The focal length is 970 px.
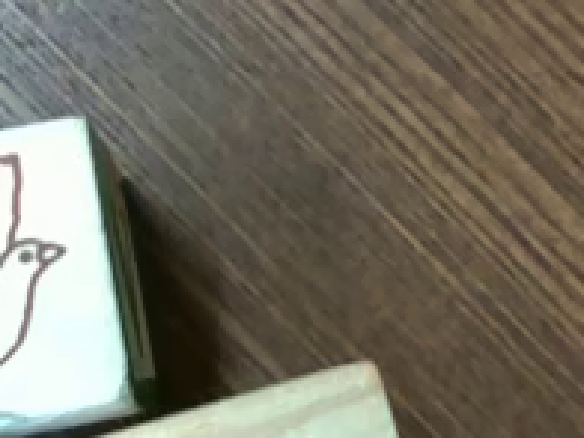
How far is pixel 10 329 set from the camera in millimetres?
91

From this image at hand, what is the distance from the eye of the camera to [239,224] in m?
0.125

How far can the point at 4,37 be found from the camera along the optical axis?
12.7 cm

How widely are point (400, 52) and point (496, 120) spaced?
1.6cm

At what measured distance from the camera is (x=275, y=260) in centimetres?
12.5

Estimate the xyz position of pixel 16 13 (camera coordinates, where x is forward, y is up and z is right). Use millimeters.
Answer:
(128, 27, -37)

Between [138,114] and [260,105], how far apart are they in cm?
1.6

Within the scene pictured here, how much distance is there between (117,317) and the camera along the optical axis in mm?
92

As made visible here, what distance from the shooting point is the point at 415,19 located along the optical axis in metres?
0.131

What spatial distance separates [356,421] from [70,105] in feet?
0.215

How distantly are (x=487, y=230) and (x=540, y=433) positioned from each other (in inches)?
1.05

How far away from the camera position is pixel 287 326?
0.124 m

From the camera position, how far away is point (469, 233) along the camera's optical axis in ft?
0.417

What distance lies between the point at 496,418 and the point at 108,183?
2.26 inches

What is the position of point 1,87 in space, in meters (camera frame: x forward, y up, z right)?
(0.126, 0.017, -0.038)

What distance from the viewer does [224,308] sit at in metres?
0.124

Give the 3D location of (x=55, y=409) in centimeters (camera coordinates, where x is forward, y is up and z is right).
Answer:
(9.1, -1.8, -2.3)
